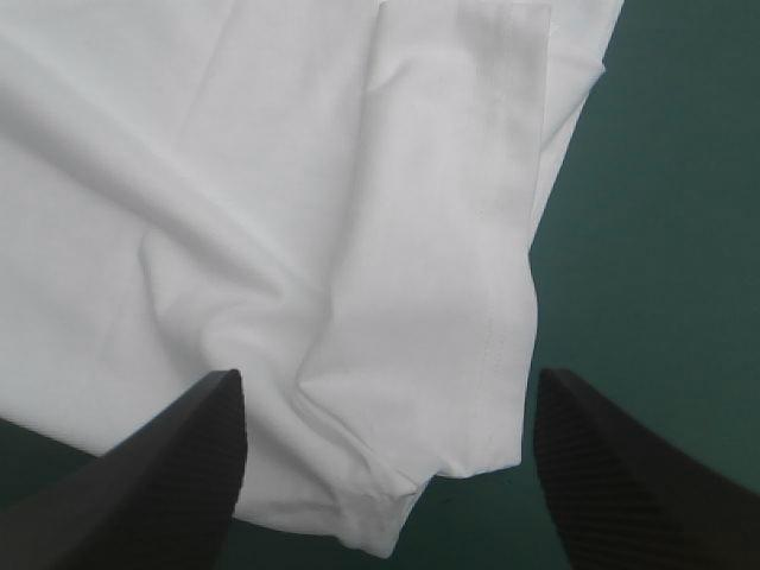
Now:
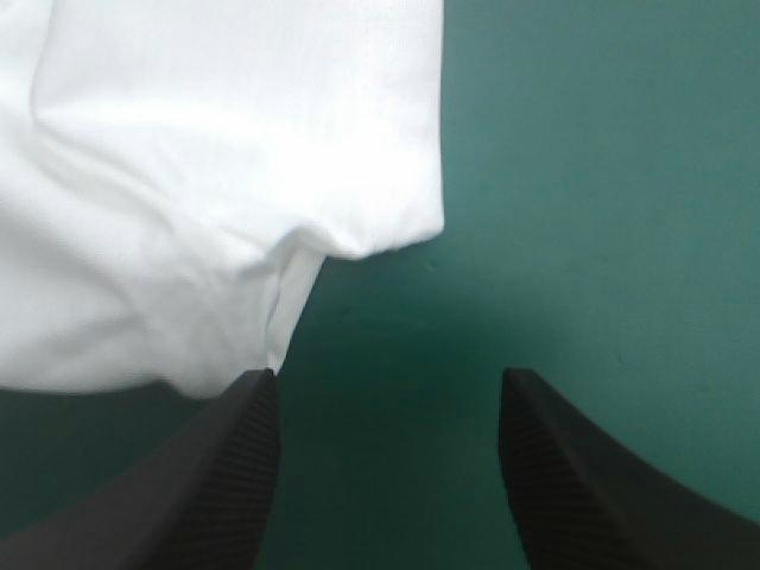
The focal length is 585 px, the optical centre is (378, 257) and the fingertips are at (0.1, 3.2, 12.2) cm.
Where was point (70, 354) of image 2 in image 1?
[285, 512]
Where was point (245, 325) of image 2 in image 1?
[393, 520]
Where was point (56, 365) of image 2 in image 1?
[273, 514]
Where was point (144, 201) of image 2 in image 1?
[354, 447]
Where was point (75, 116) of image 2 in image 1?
[320, 388]
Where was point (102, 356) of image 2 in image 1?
[304, 518]
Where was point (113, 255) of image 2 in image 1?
[333, 476]
